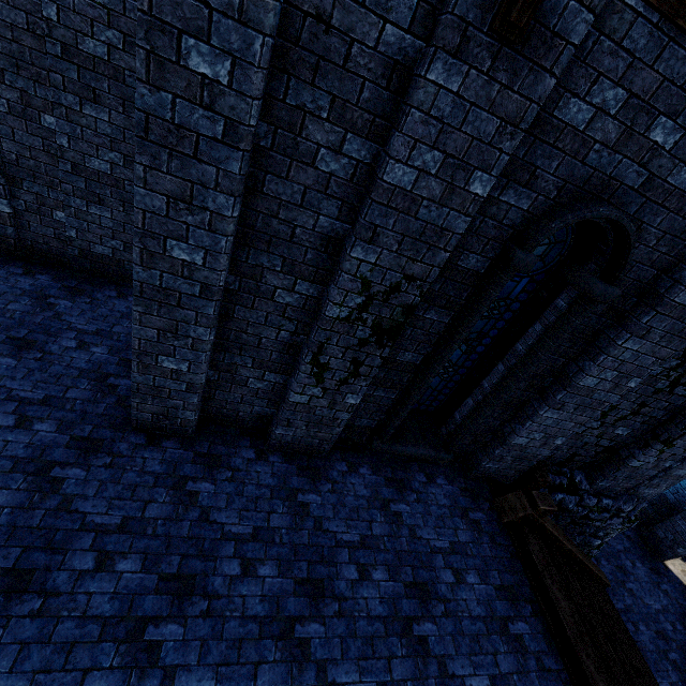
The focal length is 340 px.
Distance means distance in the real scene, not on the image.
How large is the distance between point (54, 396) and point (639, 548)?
16.0 meters

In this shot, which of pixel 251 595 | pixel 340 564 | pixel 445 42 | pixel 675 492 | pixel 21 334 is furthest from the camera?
pixel 675 492

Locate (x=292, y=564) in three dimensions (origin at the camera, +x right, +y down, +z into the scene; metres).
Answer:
(-0.63, 2.75, 4.26)

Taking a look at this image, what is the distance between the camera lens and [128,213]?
6.07 meters

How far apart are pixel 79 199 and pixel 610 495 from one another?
38.8 ft

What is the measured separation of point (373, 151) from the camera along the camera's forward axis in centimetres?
307

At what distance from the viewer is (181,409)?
461 centimetres

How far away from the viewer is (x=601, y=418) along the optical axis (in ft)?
19.9

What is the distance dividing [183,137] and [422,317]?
3.05m

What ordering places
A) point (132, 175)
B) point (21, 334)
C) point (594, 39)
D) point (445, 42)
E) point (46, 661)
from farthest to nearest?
point (132, 175) > point (21, 334) > point (46, 661) > point (594, 39) > point (445, 42)

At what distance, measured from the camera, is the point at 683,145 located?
10.6ft

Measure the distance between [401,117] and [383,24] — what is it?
0.61 meters

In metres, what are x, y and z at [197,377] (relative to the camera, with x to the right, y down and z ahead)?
(-1.80, 0.43, 4.25)

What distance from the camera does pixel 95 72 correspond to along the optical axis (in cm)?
484

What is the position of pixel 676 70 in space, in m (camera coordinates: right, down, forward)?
(2.78, -2.27, 2.86)

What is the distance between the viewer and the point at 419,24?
2.55 meters

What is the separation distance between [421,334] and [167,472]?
380 cm

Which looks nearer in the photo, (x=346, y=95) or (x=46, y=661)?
(x=346, y=95)

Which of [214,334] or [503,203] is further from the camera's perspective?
[214,334]

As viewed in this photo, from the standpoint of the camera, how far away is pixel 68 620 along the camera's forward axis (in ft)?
10.5

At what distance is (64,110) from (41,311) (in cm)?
310

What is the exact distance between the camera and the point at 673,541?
1054 centimetres

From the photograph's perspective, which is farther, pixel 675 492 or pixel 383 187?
pixel 675 492
